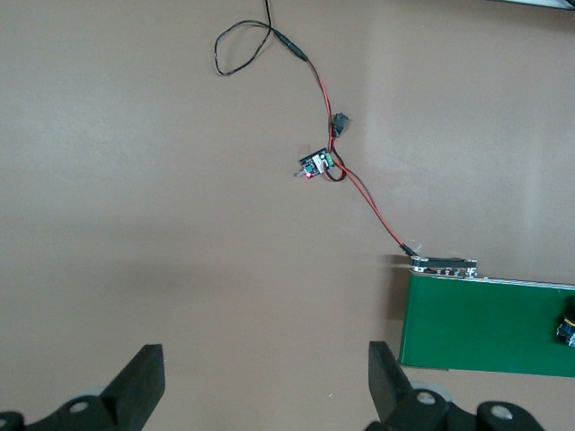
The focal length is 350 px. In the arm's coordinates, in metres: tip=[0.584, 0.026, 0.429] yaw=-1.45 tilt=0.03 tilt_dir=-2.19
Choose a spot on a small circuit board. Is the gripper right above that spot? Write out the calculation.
Small circuit board: pixel (319, 166)
Where the gripper would land: (278, 228)
Gap right in the image ~ 0.070 m
Gap up in the image ~ 0.103 m
Image right, in the arm's axes = (cos(yaw), sin(yaw)) = (cos(-1.45), sin(-1.45)) = (0.121, -0.993)
Image up, in the arm's axes = (-sin(yaw), cos(yaw)) = (0.993, 0.121)
Move = gap right * image right + gap up * image up = 0.070 * (0.121, -0.993) + 0.103 * (0.993, 0.121) = (0.111, -0.057) m
New position = tip + move = (0.584, 0.026) + (0.111, -0.057) = (0.695, -0.031) m
Distance to move = sqrt(0.111**2 + (-0.057)**2) = 0.125 m
Lined up (within 0.02 m)? 0.125 >= 0.02, so no
